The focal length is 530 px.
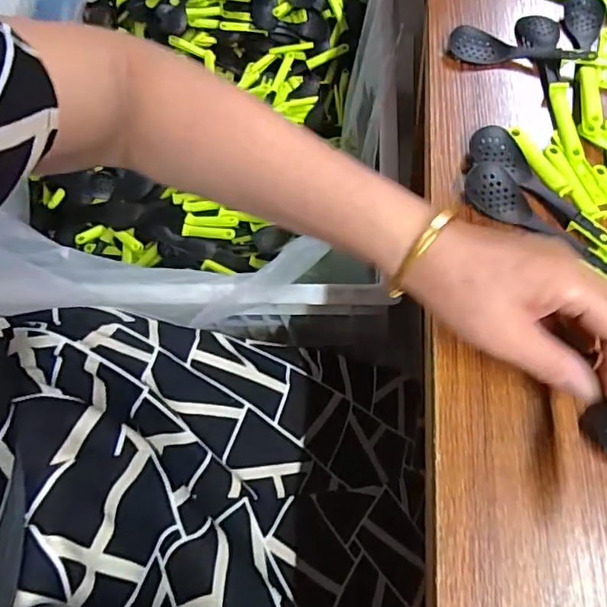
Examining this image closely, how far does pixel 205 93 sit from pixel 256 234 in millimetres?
469

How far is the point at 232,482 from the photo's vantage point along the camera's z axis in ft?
1.672

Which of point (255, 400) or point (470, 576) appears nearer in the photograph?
point (470, 576)

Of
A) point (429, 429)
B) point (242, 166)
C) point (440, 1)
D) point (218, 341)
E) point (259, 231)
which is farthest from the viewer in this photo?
point (259, 231)

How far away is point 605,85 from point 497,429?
32.0cm

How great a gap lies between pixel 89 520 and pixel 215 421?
0.157 meters

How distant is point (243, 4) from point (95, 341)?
650 mm

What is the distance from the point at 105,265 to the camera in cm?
64.5

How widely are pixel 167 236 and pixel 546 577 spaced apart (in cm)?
63.8

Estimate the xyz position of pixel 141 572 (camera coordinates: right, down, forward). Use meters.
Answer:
(-0.098, 0.165, 0.407)

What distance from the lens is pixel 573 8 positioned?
0.442 metres

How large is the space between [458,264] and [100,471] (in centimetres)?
27.2

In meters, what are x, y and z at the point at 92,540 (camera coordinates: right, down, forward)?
(-0.121, 0.134, 0.381)

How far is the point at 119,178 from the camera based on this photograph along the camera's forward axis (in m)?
0.850

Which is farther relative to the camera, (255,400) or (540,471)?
(255,400)

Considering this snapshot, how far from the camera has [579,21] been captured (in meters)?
0.441

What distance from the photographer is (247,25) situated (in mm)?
851

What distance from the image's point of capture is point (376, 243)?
0.958ft

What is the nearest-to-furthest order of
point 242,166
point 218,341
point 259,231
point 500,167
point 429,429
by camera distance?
point 242,166 < point 429,429 < point 500,167 < point 218,341 < point 259,231

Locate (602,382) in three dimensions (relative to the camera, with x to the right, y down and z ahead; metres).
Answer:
(0.167, 0.042, 0.284)

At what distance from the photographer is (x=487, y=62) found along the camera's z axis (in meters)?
0.435

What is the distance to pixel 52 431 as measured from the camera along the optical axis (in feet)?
1.290
